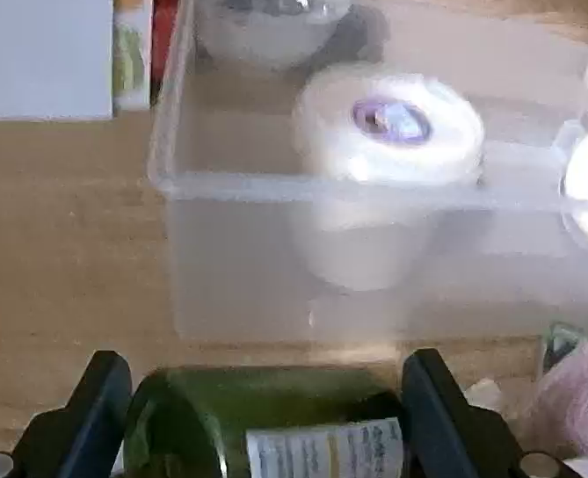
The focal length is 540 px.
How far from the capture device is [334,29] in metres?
0.263

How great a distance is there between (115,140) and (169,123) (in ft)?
0.414

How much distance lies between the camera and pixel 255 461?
0.088 meters

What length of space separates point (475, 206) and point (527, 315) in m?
0.078

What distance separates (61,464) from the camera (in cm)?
7.6

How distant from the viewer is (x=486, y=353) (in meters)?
0.197

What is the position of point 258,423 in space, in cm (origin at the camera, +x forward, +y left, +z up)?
(9.3, 0.6, -3.3)

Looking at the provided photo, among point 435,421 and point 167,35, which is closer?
point 435,421

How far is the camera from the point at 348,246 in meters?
0.151

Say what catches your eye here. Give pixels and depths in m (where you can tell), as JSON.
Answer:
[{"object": "bin", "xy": [182, 144]}, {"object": "white tape roll", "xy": [387, 128], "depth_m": 0.177}, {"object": "dark green glass jar", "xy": [261, 466]}, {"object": "clear bowl", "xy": [270, 32]}]

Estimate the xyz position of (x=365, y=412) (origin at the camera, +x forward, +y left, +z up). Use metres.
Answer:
(0.107, -0.015, -0.036)

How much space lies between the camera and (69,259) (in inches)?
7.74

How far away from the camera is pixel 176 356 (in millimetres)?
175

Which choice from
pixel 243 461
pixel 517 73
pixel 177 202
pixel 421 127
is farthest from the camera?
pixel 517 73

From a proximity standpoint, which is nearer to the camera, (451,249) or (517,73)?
(451,249)

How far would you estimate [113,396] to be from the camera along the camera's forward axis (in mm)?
102

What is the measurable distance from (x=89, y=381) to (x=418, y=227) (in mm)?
95

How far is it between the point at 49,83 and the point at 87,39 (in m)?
0.032
